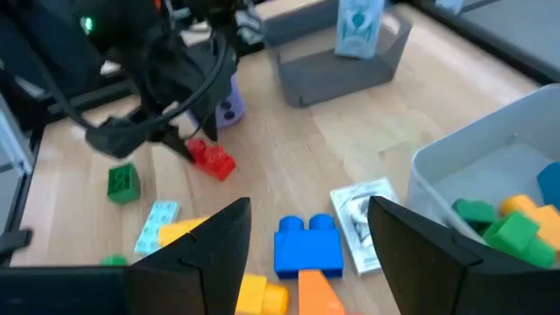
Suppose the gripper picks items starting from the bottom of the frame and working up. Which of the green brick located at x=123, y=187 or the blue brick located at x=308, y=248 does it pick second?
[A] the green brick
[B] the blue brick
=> [A]
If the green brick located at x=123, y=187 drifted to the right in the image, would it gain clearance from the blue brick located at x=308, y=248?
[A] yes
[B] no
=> [B]
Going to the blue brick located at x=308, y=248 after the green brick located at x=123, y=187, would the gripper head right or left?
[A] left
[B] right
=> [B]
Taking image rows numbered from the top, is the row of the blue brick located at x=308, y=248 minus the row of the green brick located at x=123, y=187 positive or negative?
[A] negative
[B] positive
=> [B]
